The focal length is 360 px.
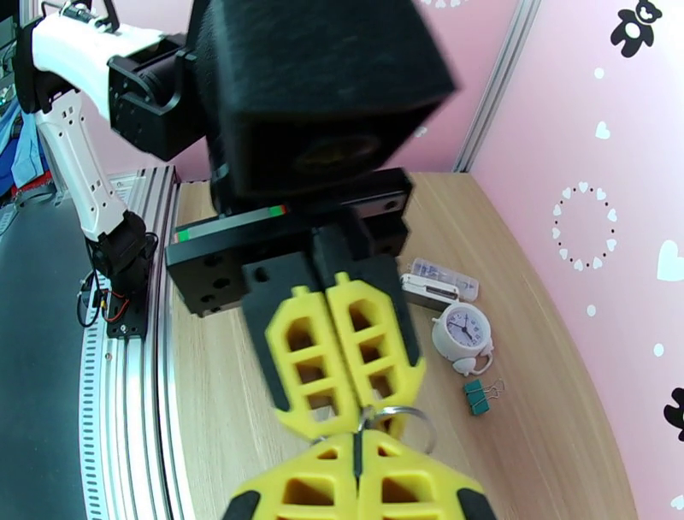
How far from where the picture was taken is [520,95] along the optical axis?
68.9cm

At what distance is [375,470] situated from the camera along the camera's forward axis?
7.0 centimetres

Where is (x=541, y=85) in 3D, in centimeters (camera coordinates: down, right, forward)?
(-39.9, 40.7, 62.2)

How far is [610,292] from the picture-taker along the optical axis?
52.9 cm

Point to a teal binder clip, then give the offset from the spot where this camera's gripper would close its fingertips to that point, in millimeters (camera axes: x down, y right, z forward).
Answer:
[474, 398], offset (140, 174, 394)

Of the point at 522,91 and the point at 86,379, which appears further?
the point at 522,91

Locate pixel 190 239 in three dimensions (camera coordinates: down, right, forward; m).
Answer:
(-0.010, -0.055, 0.111)

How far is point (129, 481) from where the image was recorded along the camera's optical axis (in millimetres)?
319

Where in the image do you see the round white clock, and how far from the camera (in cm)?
(462, 334), 53.2 cm

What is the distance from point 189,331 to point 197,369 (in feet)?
0.200

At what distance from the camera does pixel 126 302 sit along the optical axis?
45.9cm

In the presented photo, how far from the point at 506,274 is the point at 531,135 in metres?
0.317

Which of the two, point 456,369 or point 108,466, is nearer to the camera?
point 108,466

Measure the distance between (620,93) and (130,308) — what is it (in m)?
0.898

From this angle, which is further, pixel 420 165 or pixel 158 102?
pixel 420 165

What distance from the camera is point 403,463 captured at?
0.072 m

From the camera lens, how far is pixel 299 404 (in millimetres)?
101

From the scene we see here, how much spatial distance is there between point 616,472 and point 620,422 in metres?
0.100

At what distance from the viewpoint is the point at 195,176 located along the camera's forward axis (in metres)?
0.725
